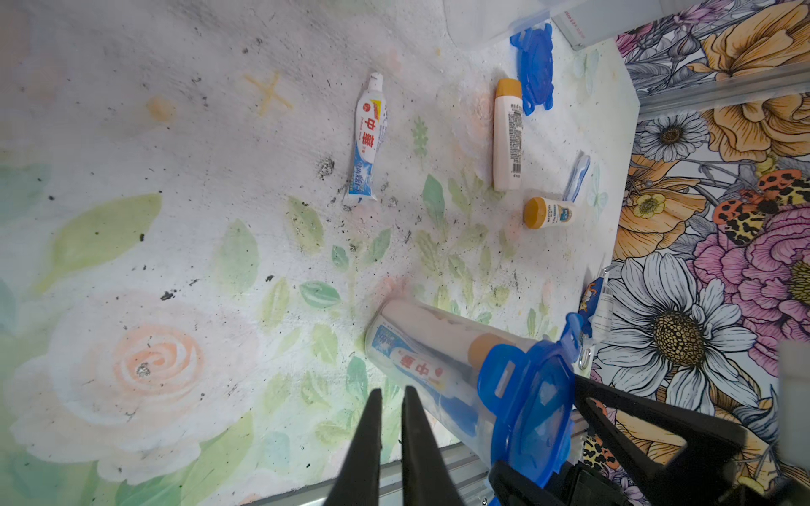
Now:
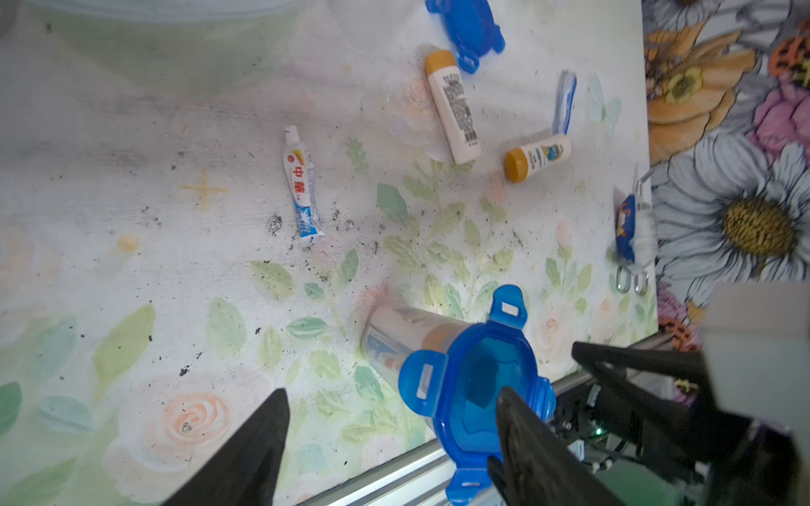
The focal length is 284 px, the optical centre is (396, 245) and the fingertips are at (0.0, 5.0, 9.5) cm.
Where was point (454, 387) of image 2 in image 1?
[526, 396]
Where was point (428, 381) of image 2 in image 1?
[507, 380]
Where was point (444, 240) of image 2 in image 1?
[463, 256]
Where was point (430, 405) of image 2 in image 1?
[504, 406]
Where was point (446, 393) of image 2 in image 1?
[519, 400]
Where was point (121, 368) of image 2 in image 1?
[87, 262]
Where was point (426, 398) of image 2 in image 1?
[502, 398]
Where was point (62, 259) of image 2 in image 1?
[65, 86]
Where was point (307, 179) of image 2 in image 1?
[378, 135]
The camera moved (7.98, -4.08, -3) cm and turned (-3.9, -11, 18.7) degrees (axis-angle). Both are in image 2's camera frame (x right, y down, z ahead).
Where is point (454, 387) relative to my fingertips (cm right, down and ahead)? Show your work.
In image 1: (526, 396)
Lens distortion: small
Without the rotation = (526, 396) rotated by (3.9, 11, -18.7) degrees = (638, 327)
Parallax in x = 638 - 454 = 184 px
Pixels from centre = 638 - 396 = 242 px
Depth = (focal length * move right - pixels from centre * move ahead) / parallax = (284 * 7.98 - 242 * (-3)) / 184 = (2266.32 - (-726)) / 184 = 2992.32 / 184 = 16.3 cm
Right of the camera ≈ 3.3 cm
Down from the camera ≈ 7.6 cm
Offset = (right, down, depth) - fingertips = (3.3, 7.6, 16.3) - (0.0, 5.0, 9.5) = (3.3, 2.6, 6.8) cm
Between the fingers? no
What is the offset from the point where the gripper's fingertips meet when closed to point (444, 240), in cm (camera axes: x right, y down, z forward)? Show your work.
In image 1: (463, 256)
Lens distortion: small
Without the rotation = (463, 256) rotated by (3.9, 11, -18.7) degrees = (520, 204)
Parallax in x = 520 - 444 = 76 px
Pixels from centre = 520 - 396 = 124 px
Depth = (focal length * move right - pixels from centre * move ahead) / parallax = (284 * 7.98 - 124 * (-3)) / 76 = (2266.32 - (-372)) / 76 = 2638.32 / 76 = 34.7 cm
Right of the camera = (x - centre x) * depth / focal length = (444 - 396) * 34.7 / 284 = 5.9 cm
Down from the camera = (y - centre y) * depth / focal length = (240 - 245) * 34.7 / 284 = -0.6 cm
Offset = (right, down, depth) - fingertips = (5.9, -0.6, 34.7) - (0.0, 5.0, 9.5) = (5.9, -5.6, 25.2) cm
Between the fingers? no
